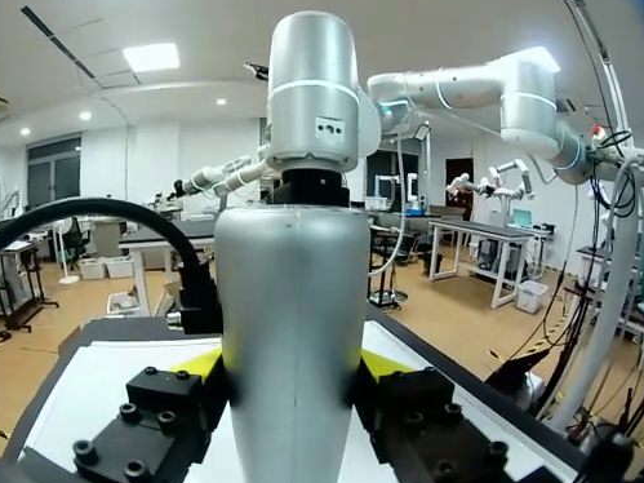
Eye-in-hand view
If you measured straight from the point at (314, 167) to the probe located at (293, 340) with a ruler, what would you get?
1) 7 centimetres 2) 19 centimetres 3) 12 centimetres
2
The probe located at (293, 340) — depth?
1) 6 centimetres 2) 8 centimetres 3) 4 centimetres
2
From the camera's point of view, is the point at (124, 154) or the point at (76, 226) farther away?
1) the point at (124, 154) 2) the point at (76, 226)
1
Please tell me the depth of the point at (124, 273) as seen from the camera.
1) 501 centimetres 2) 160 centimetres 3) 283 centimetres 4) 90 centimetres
3
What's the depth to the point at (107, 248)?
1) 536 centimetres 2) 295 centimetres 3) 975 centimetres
2
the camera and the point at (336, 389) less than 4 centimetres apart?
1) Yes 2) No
2
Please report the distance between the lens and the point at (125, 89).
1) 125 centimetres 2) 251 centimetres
2
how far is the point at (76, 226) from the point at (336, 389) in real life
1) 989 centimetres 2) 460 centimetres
2
